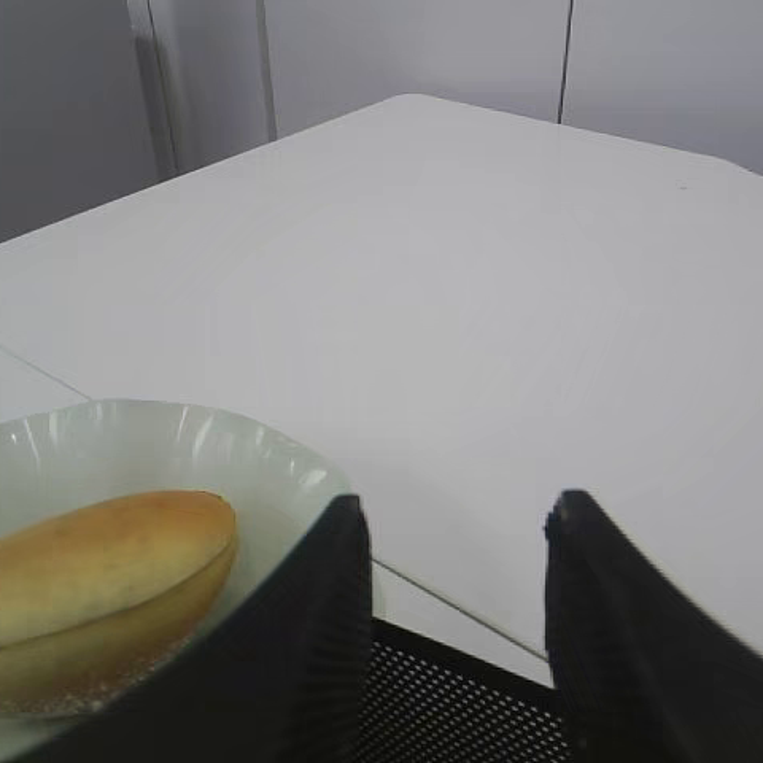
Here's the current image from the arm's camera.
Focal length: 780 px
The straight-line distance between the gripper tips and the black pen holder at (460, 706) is 101 millimetres.
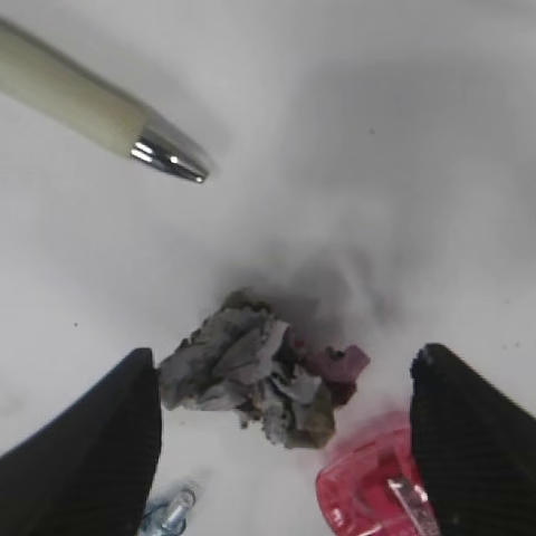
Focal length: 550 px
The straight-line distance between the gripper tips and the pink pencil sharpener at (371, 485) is 51 millimetres.
